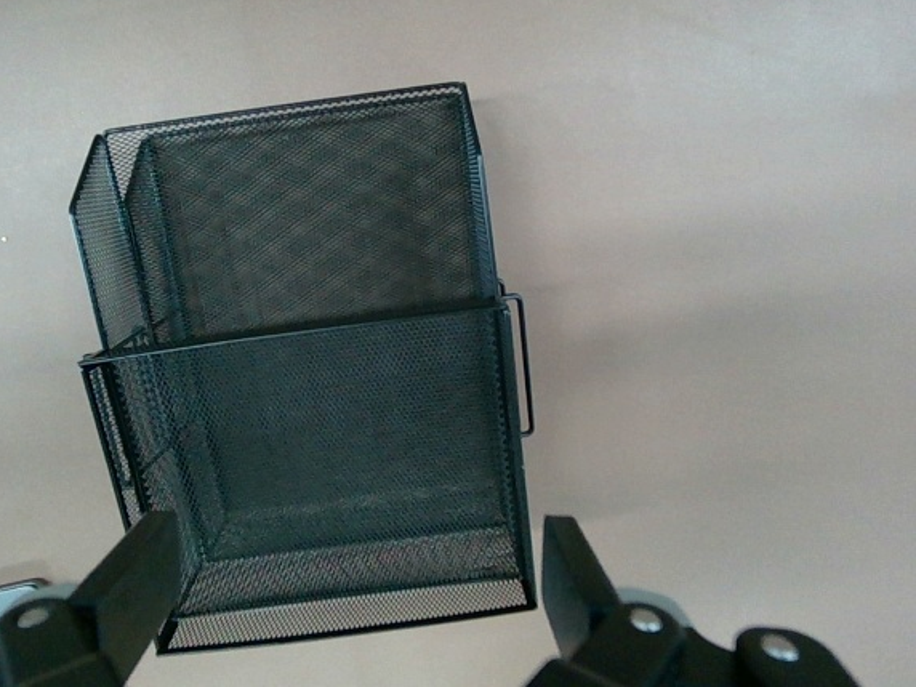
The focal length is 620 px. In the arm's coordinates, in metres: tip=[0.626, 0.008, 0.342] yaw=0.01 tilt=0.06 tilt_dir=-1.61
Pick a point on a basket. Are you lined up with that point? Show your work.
Basket: pixel (301, 378)
Where the gripper would land: (391, 306)
Gap right in the picture ≈ -0.076 m
Gap up in the picture ≈ -0.059 m
Picture right, in the arm's axes = (cos(yaw), sin(yaw)) = (cos(0.01), sin(0.01)) = (1.000, 0.010)
Picture up, in the arm's axes = (-sin(yaw), cos(yaw)) = (-0.010, 1.000)
Move = gap right × picture right + gap up × picture up = -0.076 × (1.000, 0.010) + (-0.059) × (-0.010, 1.000) = (-0.075, -0.060) m
Goal = tip + move = (0.626, 0.008) + (-0.075, -0.060) = (0.551, -0.052) m
Length of the move = √((-0.075)² + (-0.060)²) = 0.096 m
Lined up (within 0.02 m)? 0.096 ≥ 0.02, so no
